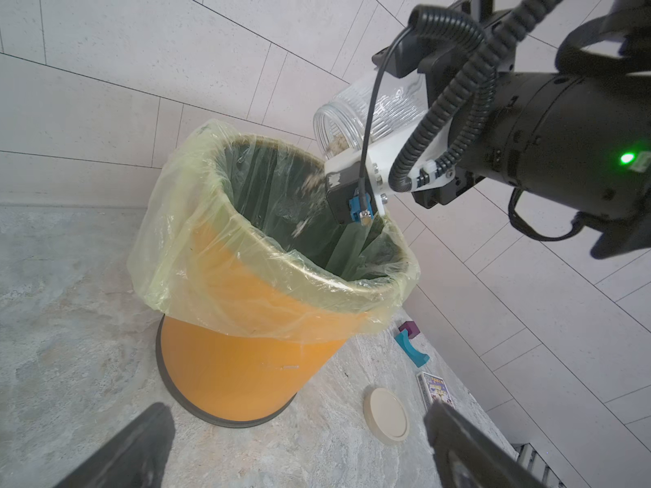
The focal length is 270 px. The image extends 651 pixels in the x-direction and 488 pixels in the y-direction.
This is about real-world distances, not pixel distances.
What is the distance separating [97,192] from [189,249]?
1.277ft

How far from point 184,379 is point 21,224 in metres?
0.332

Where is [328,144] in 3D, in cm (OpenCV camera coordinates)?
(0.2, -8.6, 25.9)

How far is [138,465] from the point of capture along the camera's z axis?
0.067 metres

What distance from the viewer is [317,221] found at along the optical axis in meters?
0.388

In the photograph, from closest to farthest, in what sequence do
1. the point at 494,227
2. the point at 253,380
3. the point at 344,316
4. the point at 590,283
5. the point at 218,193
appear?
the point at 218,193 < the point at 344,316 < the point at 253,380 < the point at 590,283 < the point at 494,227

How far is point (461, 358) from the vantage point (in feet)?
2.314

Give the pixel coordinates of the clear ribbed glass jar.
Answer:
(391, 107)

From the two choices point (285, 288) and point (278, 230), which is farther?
point (278, 230)

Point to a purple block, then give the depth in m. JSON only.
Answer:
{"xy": [409, 327], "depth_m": 0.633}

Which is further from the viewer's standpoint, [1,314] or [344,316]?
[1,314]

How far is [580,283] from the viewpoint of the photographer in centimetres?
56.4

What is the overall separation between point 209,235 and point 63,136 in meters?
0.375

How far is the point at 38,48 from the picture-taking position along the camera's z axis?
1.020 ft

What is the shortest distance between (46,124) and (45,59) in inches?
3.15

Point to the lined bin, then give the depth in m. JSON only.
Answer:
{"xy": [243, 355], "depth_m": 0.246}

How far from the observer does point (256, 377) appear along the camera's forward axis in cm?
26.8

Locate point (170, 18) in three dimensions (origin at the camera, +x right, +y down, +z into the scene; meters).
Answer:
(-0.217, -0.294, 0.373)

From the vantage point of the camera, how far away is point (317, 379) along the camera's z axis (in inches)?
17.32

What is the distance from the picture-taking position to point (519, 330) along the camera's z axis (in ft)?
2.059
